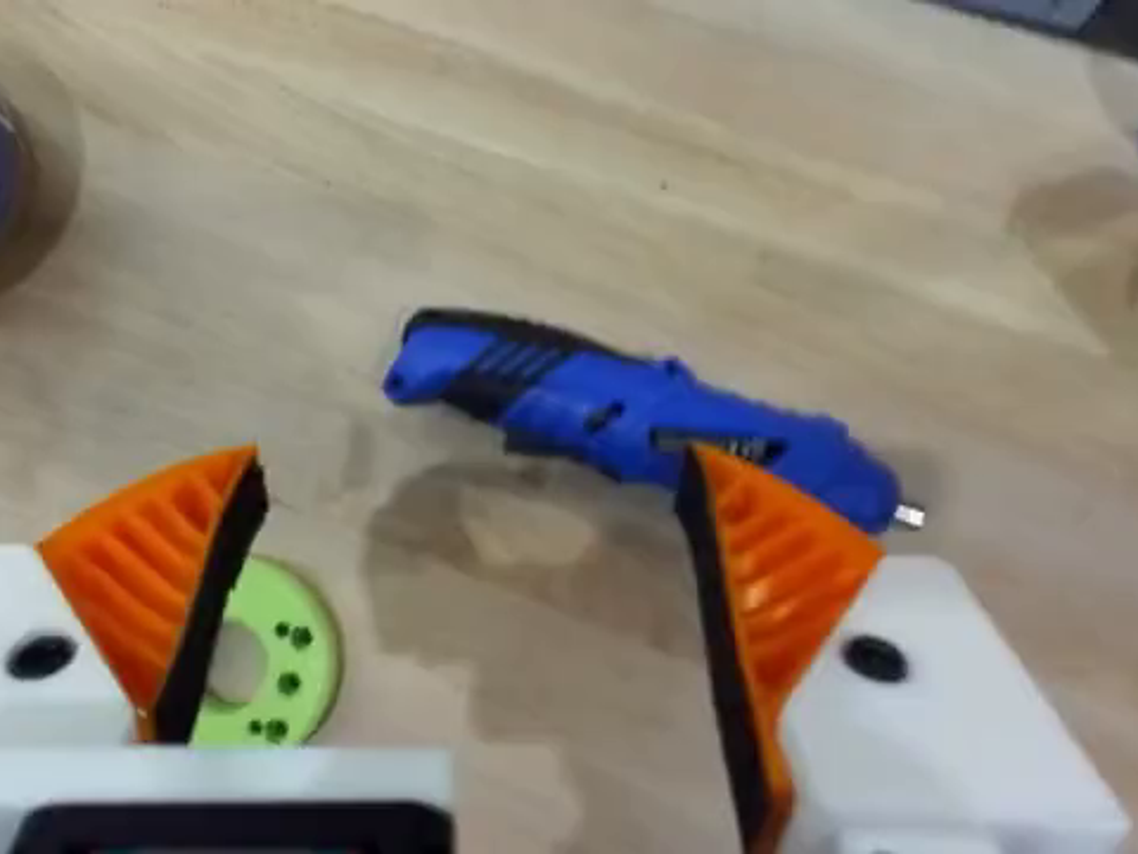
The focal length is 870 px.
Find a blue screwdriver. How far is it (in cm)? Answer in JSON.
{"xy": [624, 409], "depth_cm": 31.3}
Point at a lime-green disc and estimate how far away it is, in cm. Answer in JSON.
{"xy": [254, 665], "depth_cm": 37.0}
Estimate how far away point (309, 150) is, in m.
0.408
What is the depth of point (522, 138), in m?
0.399
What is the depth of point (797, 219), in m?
0.383
